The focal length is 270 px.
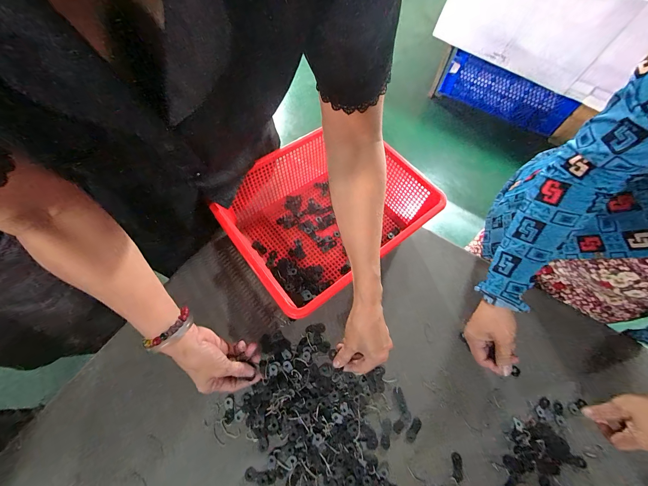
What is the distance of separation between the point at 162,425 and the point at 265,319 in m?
0.24

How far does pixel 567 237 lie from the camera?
1.233ft

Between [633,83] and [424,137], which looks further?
[424,137]

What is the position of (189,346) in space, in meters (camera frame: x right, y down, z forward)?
(-0.176, 0.135, 0.356)

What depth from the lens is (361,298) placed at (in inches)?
14.03

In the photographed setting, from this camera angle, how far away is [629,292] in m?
0.44

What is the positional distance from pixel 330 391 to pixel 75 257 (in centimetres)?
41.4

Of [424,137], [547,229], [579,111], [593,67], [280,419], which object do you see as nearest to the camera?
[547,229]

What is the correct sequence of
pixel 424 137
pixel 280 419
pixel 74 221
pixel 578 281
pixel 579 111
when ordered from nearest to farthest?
pixel 74 221
pixel 280 419
pixel 578 281
pixel 579 111
pixel 424 137

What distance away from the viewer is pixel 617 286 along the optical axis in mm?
448

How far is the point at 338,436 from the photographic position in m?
0.45

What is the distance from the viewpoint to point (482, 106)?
1797 mm

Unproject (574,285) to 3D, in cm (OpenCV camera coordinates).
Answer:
(50.1, 8.5, 54.5)

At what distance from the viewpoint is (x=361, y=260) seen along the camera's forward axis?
1.158ft

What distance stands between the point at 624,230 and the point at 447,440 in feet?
1.39

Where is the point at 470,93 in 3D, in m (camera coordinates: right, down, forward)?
(0.961, -0.978, 1.783)

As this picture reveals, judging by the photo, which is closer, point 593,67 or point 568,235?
point 568,235

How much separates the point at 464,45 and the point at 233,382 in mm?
2015

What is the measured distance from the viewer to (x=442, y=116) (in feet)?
6.19

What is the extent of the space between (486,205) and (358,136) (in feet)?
5.88

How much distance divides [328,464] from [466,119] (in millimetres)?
2088

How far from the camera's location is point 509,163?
1.77 metres

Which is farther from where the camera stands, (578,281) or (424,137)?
(424,137)
